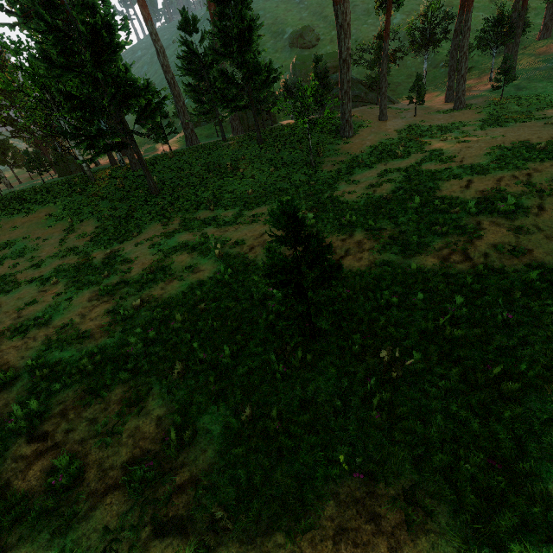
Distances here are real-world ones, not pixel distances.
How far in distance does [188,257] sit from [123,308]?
143 inches

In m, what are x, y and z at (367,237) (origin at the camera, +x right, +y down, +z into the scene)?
(3.61, -1.56, 10.95)

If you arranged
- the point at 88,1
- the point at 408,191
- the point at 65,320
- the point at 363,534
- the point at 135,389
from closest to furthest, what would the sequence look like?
the point at 363,534 → the point at 135,389 → the point at 65,320 → the point at 408,191 → the point at 88,1

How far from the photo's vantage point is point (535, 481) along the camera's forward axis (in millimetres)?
3812

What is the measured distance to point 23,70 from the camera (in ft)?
67.1

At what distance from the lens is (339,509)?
404 centimetres

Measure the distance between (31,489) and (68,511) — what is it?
128cm

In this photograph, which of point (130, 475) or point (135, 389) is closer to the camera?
point (130, 475)

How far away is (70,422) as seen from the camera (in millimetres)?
6438

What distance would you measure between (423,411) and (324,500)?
2287mm

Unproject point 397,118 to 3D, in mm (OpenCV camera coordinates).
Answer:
(12288, -16076, 28188)

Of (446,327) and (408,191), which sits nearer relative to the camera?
(446,327)

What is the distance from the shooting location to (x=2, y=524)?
188 inches

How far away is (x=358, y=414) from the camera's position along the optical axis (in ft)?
16.8

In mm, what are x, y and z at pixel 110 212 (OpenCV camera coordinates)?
(-12652, -4831, 21031)

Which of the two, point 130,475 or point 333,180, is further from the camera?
point 333,180

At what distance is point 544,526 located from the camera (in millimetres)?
3438

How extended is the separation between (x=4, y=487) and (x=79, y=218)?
798 inches

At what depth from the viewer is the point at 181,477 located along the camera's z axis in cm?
489

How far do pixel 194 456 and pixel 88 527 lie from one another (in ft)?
6.06

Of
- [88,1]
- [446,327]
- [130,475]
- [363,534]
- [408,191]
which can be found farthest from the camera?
[88,1]

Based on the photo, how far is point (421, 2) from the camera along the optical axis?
166ft

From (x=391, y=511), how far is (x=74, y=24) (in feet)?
84.4
